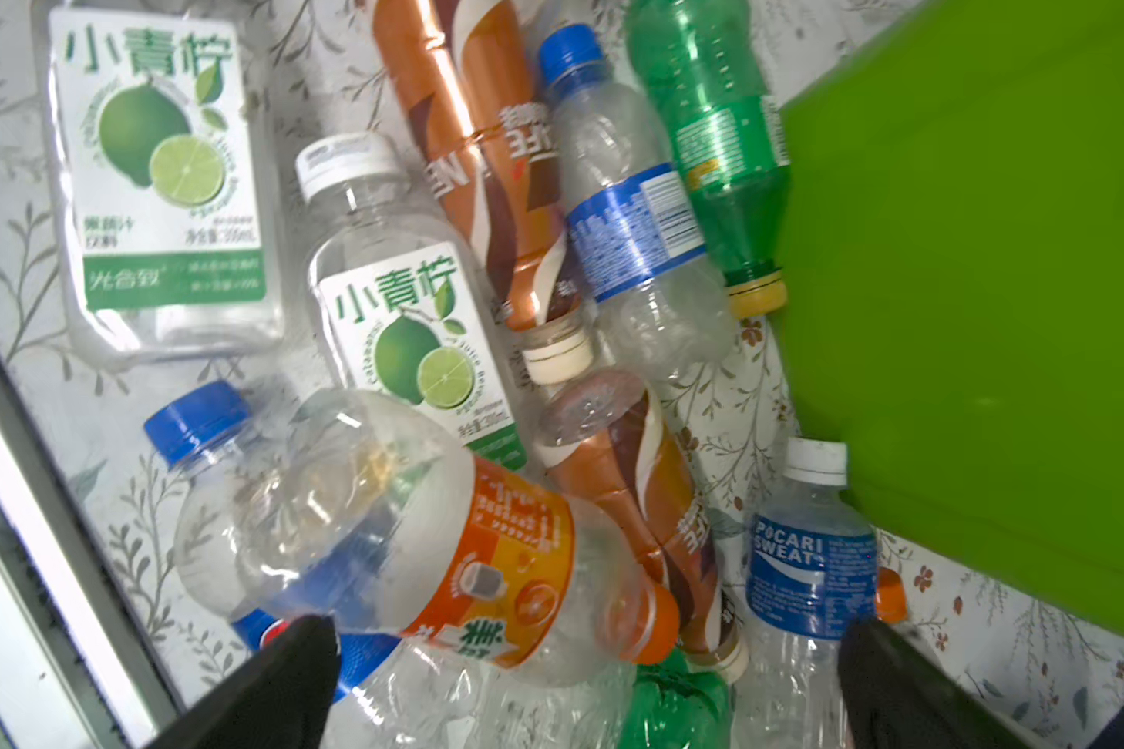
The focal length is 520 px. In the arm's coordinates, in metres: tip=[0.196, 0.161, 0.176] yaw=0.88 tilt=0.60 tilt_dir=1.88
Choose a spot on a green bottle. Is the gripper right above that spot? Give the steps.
Green bottle: at (688, 25)
Spot straight below the gripper: (511, 534)
Offset right in the picture ≈ 0.091 m
Offset up in the picture ≈ 0.192 m
Picture right, in the arm's axes = (cos(yaw), sin(yaw)) = (cos(0.88), sin(0.88)) = (0.637, 0.771)
Picture up, in the arm's axes = (-sin(yaw), cos(yaw)) = (-0.771, 0.637)
Move = offset right × picture right + offset up × picture up = 0.091 × (0.637, 0.771) + 0.192 × (-0.771, 0.637) = (-0.090, 0.192) m
New position = tip + move = (0.196, 0.161) + (-0.090, 0.192) = (0.106, 0.353) m
Length of the move = √((-0.090)² + 0.192²) = 0.212 m
Lined up (within 0.02 m)? 0.212 ≥ 0.02, so no
